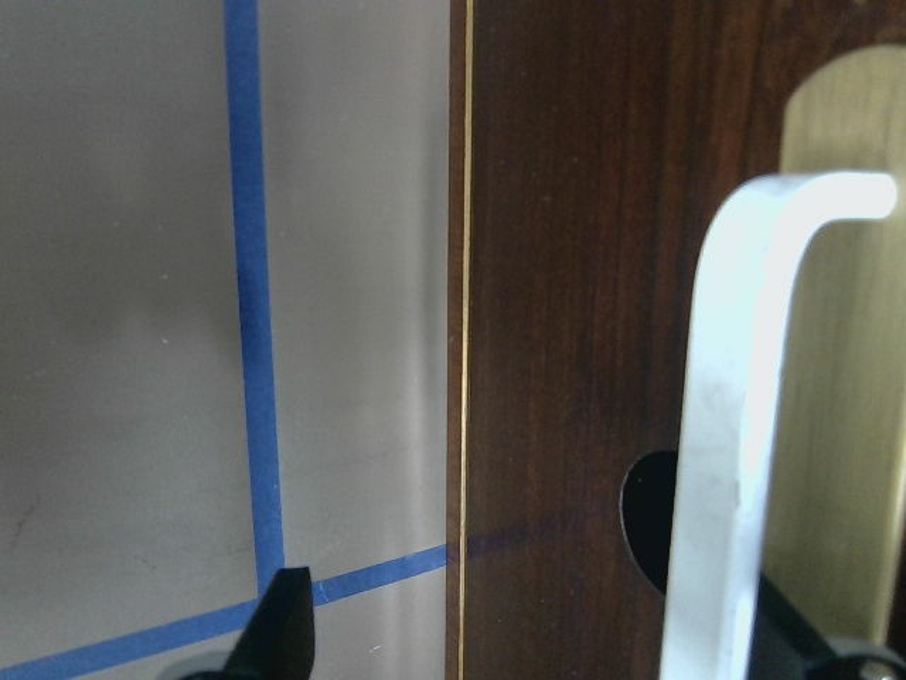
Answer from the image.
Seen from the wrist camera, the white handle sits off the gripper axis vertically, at 8.1 centimeters up.
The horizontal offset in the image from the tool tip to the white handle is 3.3 centimeters right.
